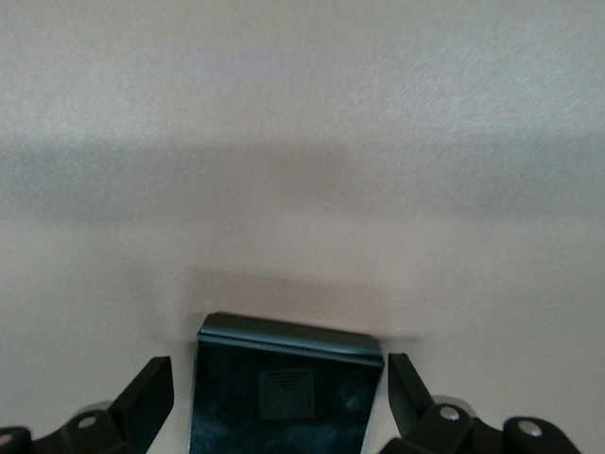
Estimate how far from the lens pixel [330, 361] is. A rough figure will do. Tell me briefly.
Somewhere near 14 centimetres.
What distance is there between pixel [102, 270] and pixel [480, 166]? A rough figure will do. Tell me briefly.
Approximately 15 centimetres.
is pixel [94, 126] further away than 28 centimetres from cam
nope
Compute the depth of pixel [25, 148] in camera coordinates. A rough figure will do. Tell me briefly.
14 centimetres.
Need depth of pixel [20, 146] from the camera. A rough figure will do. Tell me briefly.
Maybe 14 centimetres.
